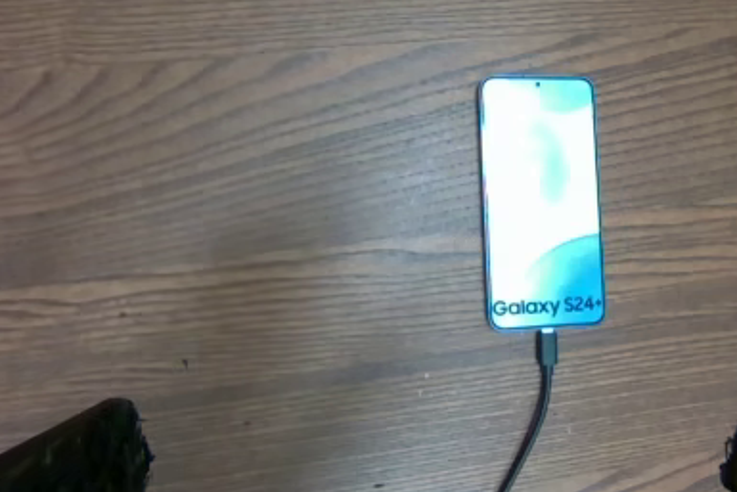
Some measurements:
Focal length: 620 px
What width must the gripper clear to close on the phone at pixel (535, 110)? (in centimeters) 7.5 cm.
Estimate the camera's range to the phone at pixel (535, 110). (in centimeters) 39.8 cm.
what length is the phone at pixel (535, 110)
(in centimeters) 15.8 cm.
